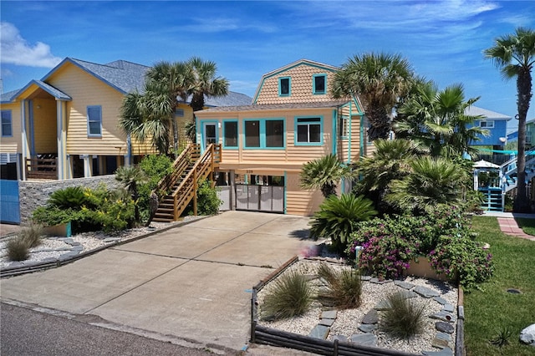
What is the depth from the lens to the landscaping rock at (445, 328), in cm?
725.6
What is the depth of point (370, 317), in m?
7.609
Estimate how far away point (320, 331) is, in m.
7.227
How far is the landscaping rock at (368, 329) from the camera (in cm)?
729.7
